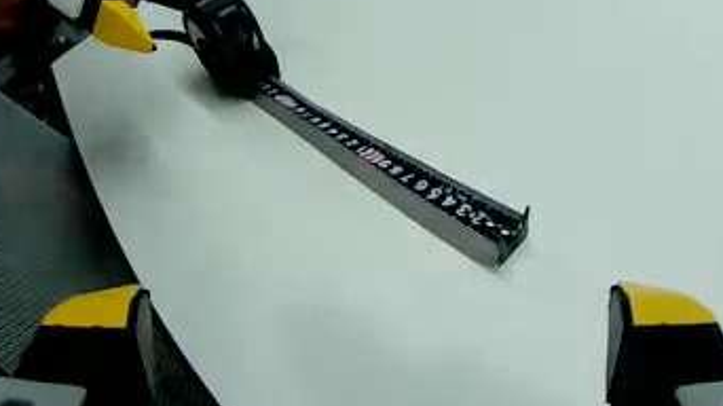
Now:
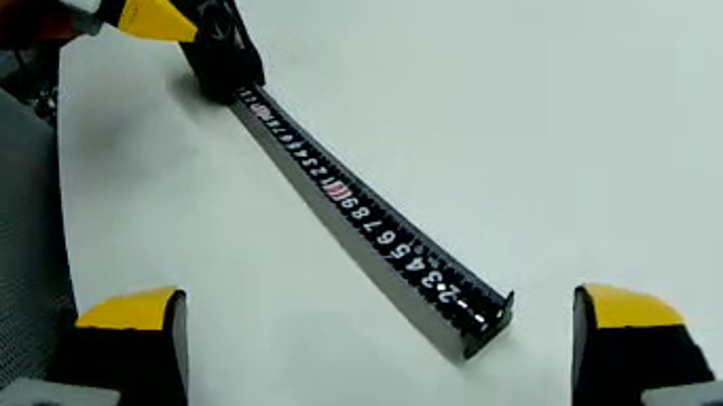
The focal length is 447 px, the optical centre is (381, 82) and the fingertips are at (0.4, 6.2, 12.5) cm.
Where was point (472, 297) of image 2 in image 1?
[496, 217]
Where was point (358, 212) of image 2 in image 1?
[394, 170]
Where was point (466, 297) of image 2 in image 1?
[492, 218]
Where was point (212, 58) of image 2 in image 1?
[231, 59]
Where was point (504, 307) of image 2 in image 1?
[522, 221]
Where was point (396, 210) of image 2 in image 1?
[425, 164]
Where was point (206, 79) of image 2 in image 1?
[225, 78]
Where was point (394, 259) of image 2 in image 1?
[431, 199]
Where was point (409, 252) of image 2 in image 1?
[441, 193]
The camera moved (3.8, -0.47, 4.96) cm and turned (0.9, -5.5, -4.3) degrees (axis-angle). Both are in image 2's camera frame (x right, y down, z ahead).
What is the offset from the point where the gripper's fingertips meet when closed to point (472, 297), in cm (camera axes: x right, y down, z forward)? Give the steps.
Same point in image 1: (496, 217)
Lens distortion: large, but it mostly cancels out here
Corrected for the turn = (496, 217) rotated by (-0.9, 5.5, 4.3) degrees = (533, 239)
Parallax in x = 533 − 472 = 61 px
Pixels from centre = 533 − 381 = 152 px
Depth = (focal length × move right − pixels from centre × move ahead) / parallax = (447 × 3.8 − 152 × 4.96) / 61 = (1698.6 − 753.92) / 61 = 944.68 / 61 = 15.5 cm
Right of the camera ≈ 3.5 cm
Down from the camera ≈ 8.2 cm
Offset = (right, down, depth) − fingertips = (3.5, 8.2, 15.5) − (0.4, 6.2, 12.5) = (3.1, 2.0, 3.0) cm
Between the fingers? no
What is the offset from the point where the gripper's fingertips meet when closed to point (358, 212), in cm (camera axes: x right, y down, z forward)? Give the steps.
Same point in image 1: (394, 170)
Lens distortion: small
Corrected for the turn = (394, 170) rotated by (-0.9, 5.5, 4.3) degrees = (430, 180)
Parallax in x = 430 − 358 = 72 px
Pixels from centre = 430 − 381 = 49 px
Depth = (focal length × move right − pixels from centre × move ahead) / parallax = (447 × 3.8 − 49 × 4.96) / 72 = (1698.6 − 243.04) / 72 = 1455.56 / 72 = 20.2 cm
Right of the camera ≈ -1.1 cm
Down from the camera ≈ 6.1 cm
Offset = (right, down, depth) − fingertips = (-1.1, 6.1, 20.2) − (0.4, 6.2, 12.5) = (-1.5, -0.1, 7.7) cm
Between the fingers? no
